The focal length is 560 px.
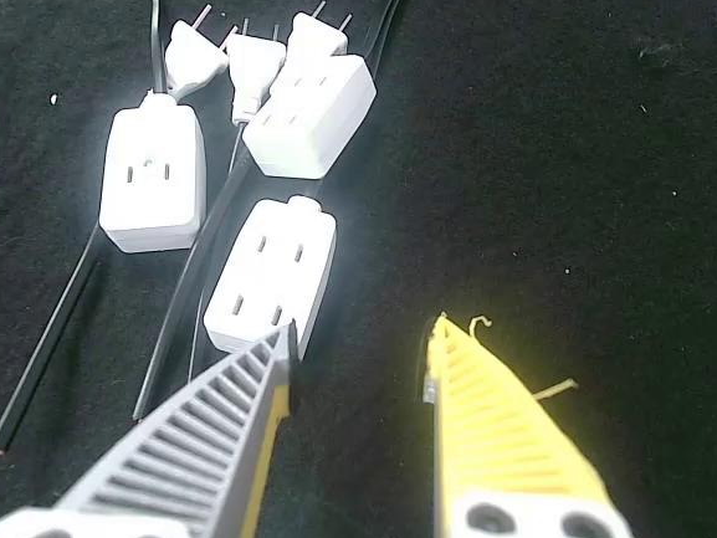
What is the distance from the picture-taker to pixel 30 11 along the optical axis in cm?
24.5

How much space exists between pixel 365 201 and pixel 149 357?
92 mm

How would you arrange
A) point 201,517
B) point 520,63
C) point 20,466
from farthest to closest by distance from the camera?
point 520,63
point 20,466
point 201,517

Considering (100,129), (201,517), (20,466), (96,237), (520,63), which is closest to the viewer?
(201,517)

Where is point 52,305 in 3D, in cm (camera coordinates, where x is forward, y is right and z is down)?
(18.2, -9.9, 1.2)

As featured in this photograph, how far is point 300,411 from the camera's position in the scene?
6.77 inches

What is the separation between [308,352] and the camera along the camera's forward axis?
0.593 feet

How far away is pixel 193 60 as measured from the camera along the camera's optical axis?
0.221 metres

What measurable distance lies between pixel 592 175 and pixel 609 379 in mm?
81

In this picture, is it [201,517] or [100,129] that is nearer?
[201,517]

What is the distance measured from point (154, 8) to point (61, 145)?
7.9cm

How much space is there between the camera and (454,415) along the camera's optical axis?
0.107 meters

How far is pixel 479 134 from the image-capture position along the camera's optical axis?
0.228 metres

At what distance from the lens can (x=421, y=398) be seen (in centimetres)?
17.6

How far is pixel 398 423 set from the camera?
0.172 m

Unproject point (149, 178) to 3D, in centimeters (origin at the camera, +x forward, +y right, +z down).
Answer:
(18.2, -6.8, -2.9)

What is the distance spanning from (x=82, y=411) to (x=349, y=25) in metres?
0.191

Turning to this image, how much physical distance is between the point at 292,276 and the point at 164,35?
0.462ft

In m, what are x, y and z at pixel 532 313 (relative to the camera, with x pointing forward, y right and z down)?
(0.192, 0.058, 0.015)

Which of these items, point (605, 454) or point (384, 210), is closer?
point (605, 454)

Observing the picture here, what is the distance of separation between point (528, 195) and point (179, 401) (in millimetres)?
157

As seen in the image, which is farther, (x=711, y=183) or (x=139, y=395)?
(x=711, y=183)

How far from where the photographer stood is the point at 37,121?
217 millimetres
